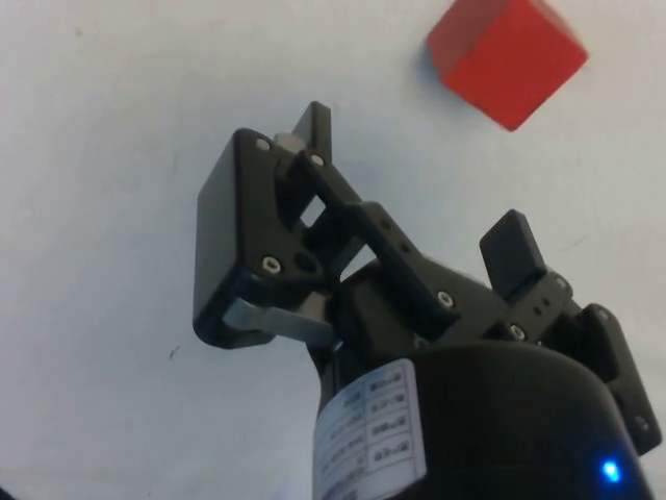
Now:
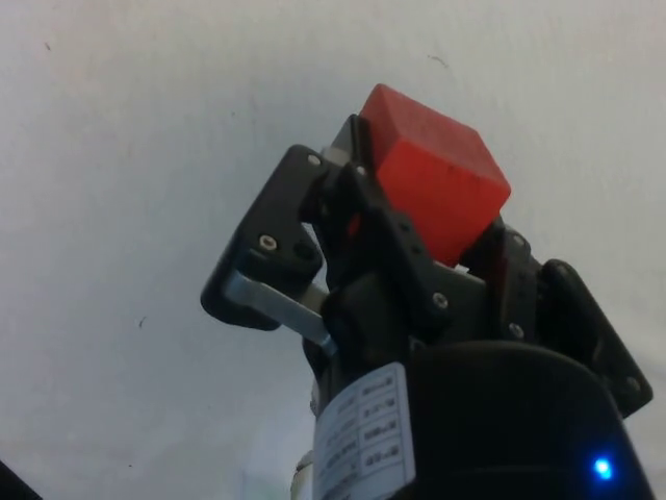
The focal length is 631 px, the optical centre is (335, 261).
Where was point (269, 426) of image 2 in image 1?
[308, 456]
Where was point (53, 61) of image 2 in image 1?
[85, 51]
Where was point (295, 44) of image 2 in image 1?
[399, 39]
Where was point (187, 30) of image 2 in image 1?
[263, 17]
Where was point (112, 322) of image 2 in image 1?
[140, 350]
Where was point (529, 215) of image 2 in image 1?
[646, 245]
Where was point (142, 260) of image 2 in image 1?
[180, 286]
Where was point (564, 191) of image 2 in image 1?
out of view
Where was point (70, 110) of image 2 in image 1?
[103, 113]
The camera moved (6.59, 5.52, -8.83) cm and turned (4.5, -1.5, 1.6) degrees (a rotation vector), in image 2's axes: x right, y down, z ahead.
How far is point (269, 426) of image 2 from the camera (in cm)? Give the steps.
Same point in image 1: (308, 456)
Lens distortion: small
With the camera's turn undone = (308, 456) rotated by (-4.5, 1.5, -1.6) degrees = (330, 512)
Parallax in y = 512 - 426 = 86 px
Pixels from centre = 512 - 261 = 251 px
Depth = (focal length × move down - pixels from centre × move ahead) / parallax = (631 × 5.52 - 251 × (-8.83)) / 86 = (3483.12 - (-2216.33)) / 86 = 5699.45 / 86 = 66.3 cm
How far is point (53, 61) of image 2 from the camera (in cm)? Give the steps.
Same point in image 1: (85, 51)
Lens distortion: small
With the camera's turn undone = (85, 51) rotated by (-4.5, 1.5, -1.6) degrees = (104, 113)
Parallax in y = 113 - 61 = 52 px
Pixels from centre = 113 - 261 = -148 px
Depth = (focal length × move down - pixels from centre × move ahead) / parallax = (631 × 5.52 - (-148) × (-8.83)) / 52 = (3483.12 - 1306.84) / 52 = 2176.28 / 52 = 41.9 cm
